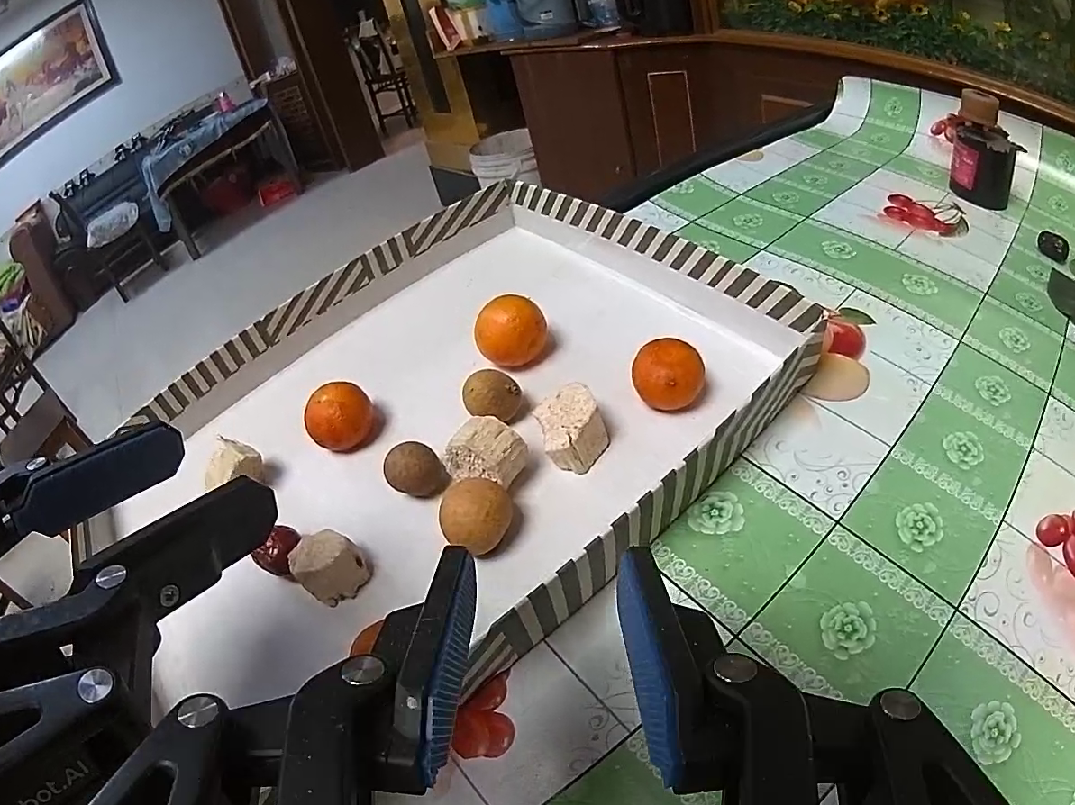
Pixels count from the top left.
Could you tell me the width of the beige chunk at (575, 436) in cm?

2.4

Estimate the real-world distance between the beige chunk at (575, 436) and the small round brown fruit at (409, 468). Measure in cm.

6.6

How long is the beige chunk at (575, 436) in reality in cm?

3.4

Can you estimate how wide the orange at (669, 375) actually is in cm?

3.0

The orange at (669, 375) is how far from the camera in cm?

21.7

